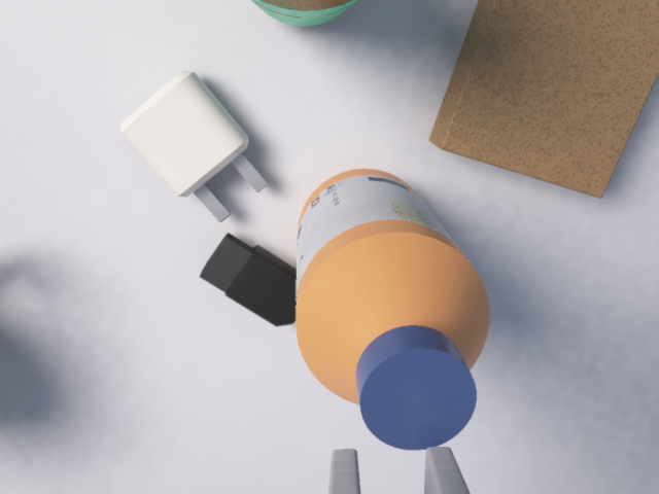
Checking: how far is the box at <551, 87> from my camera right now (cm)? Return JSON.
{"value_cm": 24.5}
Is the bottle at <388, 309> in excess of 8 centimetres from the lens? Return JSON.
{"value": true}
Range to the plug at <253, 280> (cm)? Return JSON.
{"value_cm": 27.7}
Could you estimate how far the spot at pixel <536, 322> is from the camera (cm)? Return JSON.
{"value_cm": 30.9}
